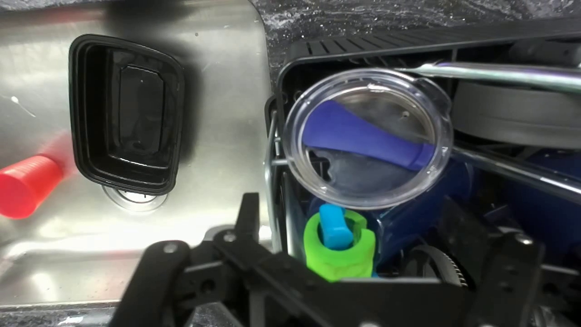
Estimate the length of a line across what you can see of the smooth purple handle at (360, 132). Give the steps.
True size ≈ 7.1 cm
Opposite edges: (307, 120), (434, 149)
Apparent size = sqrt((434 - 307)^2 + (149 - 120)^2) = 130 px
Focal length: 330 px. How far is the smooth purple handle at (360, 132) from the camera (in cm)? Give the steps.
Depth = focal length * true size / apparent size = 330 * 7.1 / 130 = 18.0 cm
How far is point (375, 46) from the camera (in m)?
0.197
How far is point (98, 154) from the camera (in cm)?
52.7
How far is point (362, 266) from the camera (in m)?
0.165
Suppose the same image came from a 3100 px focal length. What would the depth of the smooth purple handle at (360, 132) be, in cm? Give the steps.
Depth = focal length * true size / apparent size = 3100 * 7.1 / 130 = 169.3 cm
